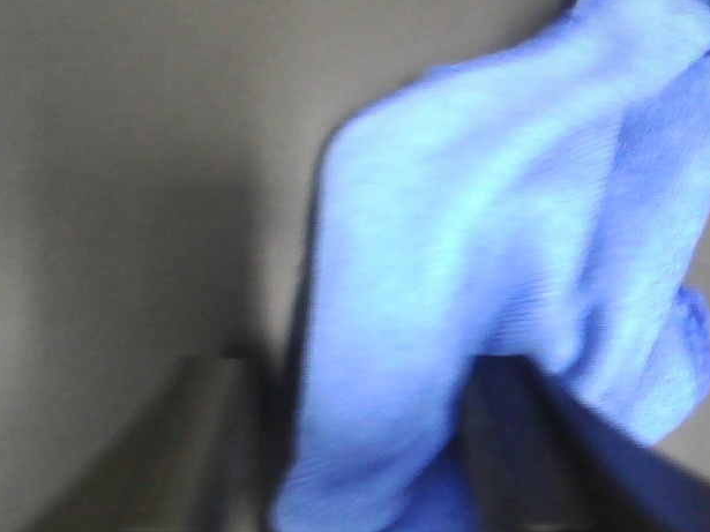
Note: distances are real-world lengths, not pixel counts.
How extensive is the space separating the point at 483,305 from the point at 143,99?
0.093 m

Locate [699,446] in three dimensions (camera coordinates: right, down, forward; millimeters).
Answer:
(89, 47, 152)

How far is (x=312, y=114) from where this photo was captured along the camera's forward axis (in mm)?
143

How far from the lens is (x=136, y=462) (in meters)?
0.081

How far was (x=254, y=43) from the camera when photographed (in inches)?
5.59

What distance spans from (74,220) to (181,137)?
0.103 ft

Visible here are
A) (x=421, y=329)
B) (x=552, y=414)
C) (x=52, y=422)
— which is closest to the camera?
(x=552, y=414)

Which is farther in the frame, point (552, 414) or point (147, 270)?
point (147, 270)

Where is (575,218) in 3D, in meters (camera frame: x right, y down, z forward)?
(0.047, -0.010, 0.123)

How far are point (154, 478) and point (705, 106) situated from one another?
0.435 ft

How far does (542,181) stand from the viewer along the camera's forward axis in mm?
120

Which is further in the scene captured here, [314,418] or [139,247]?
[139,247]

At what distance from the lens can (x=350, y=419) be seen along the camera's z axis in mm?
114

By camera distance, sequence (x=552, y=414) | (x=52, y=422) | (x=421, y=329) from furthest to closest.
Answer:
(x=52, y=422) > (x=421, y=329) > (x=552, y=414)

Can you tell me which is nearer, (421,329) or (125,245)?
(421,329)

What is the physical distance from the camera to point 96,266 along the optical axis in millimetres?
135

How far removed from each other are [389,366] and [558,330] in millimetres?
38

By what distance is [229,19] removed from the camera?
0.142m

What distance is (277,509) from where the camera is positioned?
117 millimetres

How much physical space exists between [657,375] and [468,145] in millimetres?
72

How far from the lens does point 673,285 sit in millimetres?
130

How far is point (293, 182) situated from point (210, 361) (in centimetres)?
5.3

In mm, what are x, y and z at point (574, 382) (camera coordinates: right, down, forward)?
(47, 25, 123)
